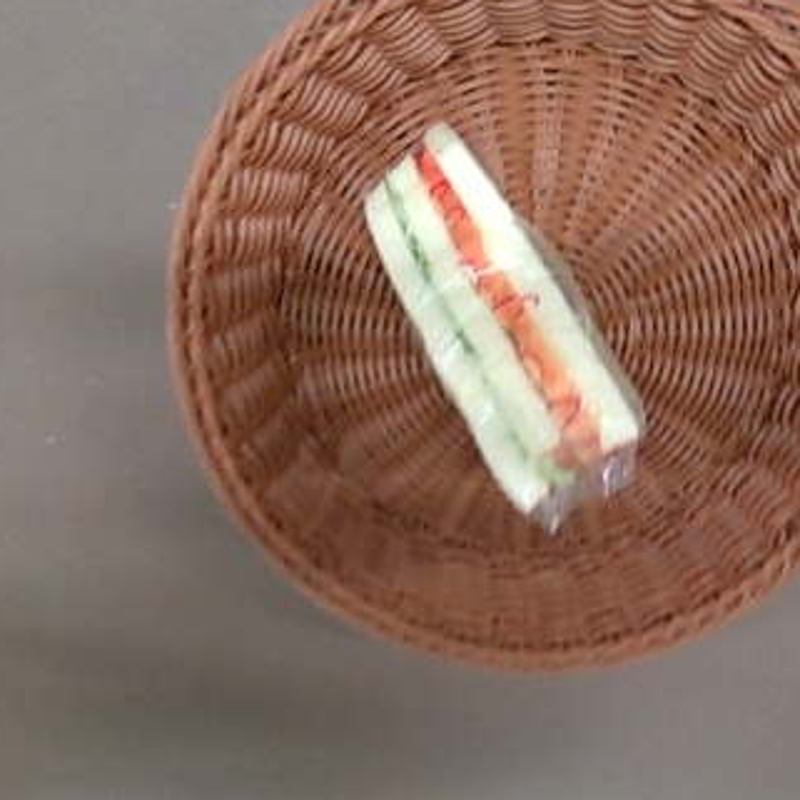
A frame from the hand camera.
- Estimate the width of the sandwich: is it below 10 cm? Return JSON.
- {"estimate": true}
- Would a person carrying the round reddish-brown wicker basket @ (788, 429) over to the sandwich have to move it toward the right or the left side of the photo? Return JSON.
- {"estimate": "left"}
